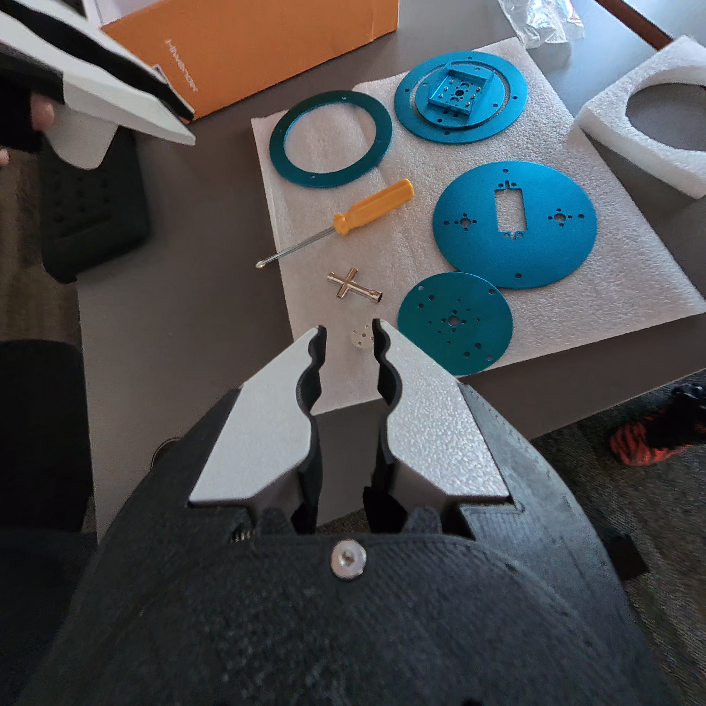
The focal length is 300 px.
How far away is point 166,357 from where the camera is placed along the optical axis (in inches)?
9.59

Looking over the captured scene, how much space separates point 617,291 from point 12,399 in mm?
636

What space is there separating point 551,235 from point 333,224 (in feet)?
0.56

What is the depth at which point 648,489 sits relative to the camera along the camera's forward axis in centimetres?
75.2

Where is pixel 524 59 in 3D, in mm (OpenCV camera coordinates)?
(164, -280, 283)

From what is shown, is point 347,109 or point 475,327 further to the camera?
point 347,109

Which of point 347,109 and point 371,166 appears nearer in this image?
point 371,166

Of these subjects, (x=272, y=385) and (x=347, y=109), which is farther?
(x=347, y=109)

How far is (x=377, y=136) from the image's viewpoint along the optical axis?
274 millimetres

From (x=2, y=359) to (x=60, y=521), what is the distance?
0.842 feet

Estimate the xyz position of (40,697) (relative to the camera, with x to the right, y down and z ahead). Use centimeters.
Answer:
(-4.2, 4.6, 4.0)

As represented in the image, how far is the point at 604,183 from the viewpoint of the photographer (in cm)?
23.4

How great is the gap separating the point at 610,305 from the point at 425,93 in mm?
251

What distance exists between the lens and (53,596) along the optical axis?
27.3 cm

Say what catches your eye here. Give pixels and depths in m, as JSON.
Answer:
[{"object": "white foam sheet", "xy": [630, 275], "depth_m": 0.211}, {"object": "rectangular cutout", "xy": [515, 223], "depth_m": 0.233}, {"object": "grey counter", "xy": [183, 305], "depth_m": 0.256}, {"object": "white foam block", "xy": [649, 114], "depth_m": 0.250}, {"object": "yellow-handled screwdriver", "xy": [372, 206], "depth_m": 0.236}, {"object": "silver cross-shaped socket wrench", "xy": [354, 287], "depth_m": 0.229}]

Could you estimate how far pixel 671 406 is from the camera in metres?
0.71

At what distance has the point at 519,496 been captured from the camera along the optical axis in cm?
6.3

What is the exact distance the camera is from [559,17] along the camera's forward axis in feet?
0.91
